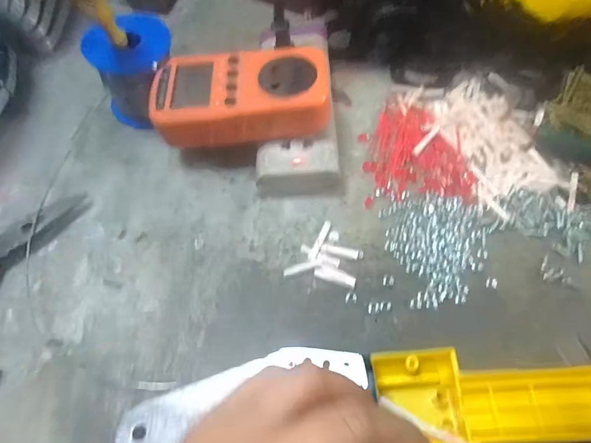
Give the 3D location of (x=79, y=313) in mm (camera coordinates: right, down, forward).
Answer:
(-142, 61, 262)

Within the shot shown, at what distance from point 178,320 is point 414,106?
0.260 meters

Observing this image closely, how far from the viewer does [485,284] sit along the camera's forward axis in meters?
0.274

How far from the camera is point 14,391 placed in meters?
0.237

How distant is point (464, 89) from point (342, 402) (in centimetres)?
32.4

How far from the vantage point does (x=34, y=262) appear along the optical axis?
27.7 cm

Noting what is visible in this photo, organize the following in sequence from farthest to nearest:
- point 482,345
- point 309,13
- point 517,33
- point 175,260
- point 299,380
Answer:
point 309,13, point 517,33, point 175,260, point 482,345, point 299,380

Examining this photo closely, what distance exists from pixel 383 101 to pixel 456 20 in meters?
0.126

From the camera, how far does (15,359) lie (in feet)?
0.809

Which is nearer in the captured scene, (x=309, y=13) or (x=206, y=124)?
(x=206, y=124)

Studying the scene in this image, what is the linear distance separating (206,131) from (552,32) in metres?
0.340

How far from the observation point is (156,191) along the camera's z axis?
309mm

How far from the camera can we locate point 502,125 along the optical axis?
34.2 centimetres

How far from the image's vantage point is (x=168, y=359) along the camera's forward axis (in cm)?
24.7

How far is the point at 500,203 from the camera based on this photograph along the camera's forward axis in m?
0.301

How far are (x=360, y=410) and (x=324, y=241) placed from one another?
16.3 cm

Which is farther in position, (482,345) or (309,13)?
(309,13)

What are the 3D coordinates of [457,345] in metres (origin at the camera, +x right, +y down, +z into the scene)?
(0.102, 0.078, 0.251)

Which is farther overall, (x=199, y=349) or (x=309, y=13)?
(x=309, y=13)

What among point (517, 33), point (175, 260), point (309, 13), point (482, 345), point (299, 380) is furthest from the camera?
point (309, 13)

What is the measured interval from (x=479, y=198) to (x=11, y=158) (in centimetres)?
37.3

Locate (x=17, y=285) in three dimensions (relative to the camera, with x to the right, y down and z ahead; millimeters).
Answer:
(-187, 43, 267)

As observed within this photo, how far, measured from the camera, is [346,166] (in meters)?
0.325
